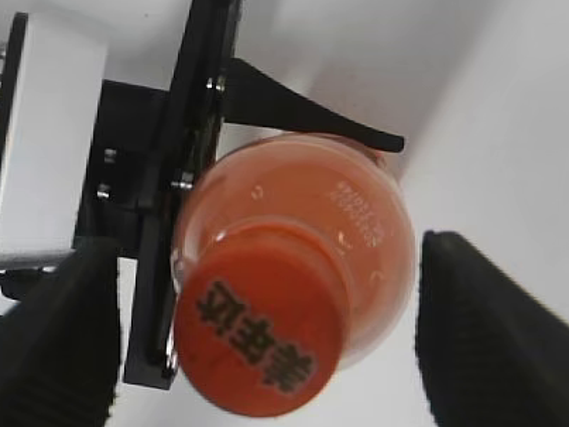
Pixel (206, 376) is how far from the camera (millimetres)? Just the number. 119
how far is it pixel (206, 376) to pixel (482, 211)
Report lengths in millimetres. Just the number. 252
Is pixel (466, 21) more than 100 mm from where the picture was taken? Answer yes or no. Yes
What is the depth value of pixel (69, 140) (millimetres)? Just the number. 187
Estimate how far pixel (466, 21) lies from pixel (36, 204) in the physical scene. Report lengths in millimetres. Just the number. 230
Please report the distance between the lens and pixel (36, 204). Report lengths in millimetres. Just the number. 187
